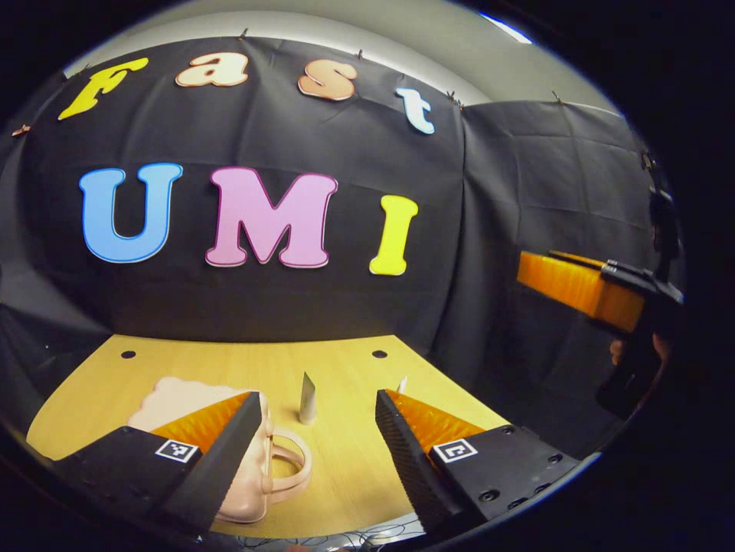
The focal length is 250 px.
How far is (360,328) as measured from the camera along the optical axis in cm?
87.7

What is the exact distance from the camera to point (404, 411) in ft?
0.352

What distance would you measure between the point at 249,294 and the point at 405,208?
0.619 m

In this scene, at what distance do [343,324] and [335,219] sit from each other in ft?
1.332

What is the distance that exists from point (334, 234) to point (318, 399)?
540 millimetres

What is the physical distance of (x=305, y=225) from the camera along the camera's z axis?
2.245 feet

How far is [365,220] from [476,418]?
785mm

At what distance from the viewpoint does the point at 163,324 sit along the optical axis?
565mm

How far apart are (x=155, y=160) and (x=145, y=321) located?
0.583m

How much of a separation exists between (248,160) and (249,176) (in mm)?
59

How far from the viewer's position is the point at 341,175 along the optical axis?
0.707m

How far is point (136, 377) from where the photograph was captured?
1.205 ft

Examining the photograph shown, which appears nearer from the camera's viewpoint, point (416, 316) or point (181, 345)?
point (181, 345)

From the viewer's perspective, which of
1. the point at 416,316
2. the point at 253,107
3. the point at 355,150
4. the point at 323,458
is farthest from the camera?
the point at 416,316

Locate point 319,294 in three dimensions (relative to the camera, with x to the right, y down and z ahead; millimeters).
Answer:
(-153, 69, 773)

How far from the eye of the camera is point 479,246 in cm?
104.1

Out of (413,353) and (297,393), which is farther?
(413,353)

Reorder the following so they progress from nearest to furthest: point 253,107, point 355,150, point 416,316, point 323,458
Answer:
point 323,458
point 253,107
point 355,150
point 416,316

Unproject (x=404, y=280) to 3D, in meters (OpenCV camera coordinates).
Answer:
(0.144, 0.018, 0.937)

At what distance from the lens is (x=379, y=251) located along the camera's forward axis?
2.723 feet

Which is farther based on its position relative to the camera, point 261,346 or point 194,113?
point 261,346

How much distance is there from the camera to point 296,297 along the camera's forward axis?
0.742 m

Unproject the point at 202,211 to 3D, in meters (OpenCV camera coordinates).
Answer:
(-0.441, -0.206, 0.537)
